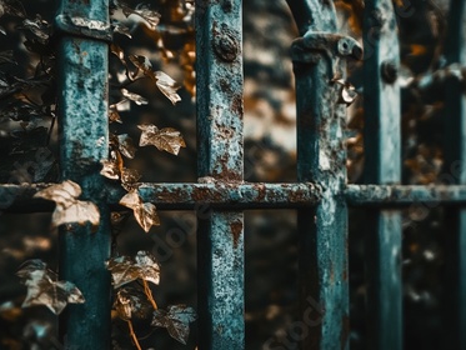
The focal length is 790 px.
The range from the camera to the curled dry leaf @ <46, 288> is 0.585 m.
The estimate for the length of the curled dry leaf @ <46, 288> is 0.052 m.
